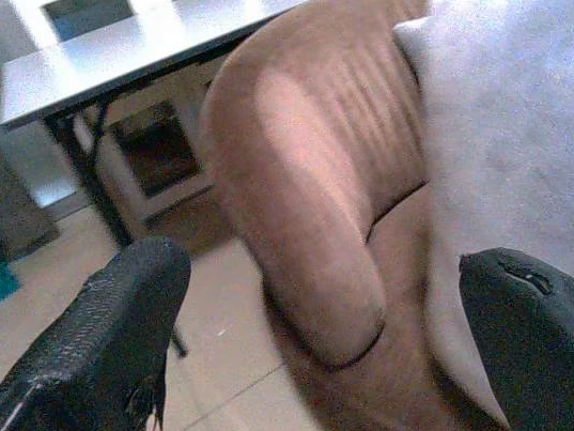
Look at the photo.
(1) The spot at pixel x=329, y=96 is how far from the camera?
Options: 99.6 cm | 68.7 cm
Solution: 68.7 cm
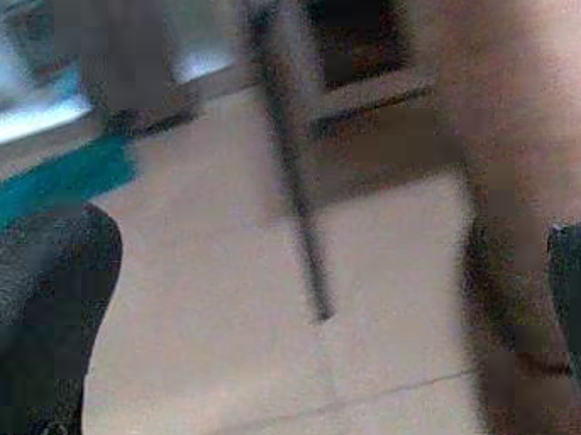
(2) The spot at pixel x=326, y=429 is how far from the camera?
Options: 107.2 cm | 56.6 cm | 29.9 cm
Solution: 107.2 cm
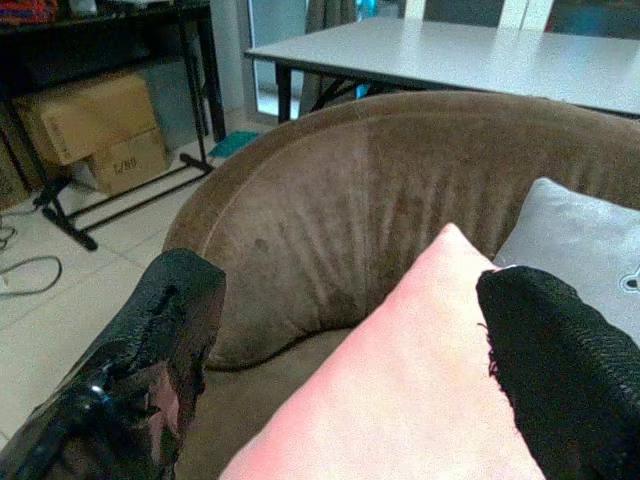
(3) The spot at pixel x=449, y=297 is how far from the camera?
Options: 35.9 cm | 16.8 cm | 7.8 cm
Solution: 35.9 cm
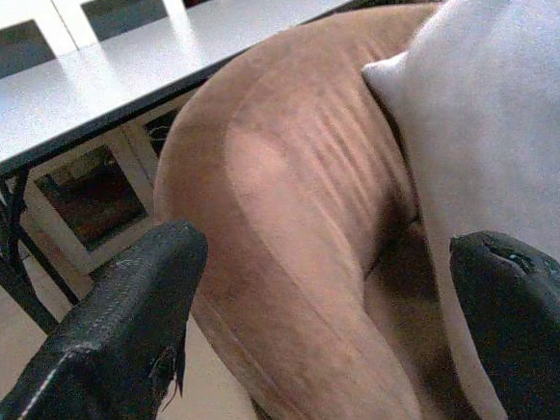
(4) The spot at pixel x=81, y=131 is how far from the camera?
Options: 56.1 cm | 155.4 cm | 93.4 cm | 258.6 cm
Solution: 56.1 cm
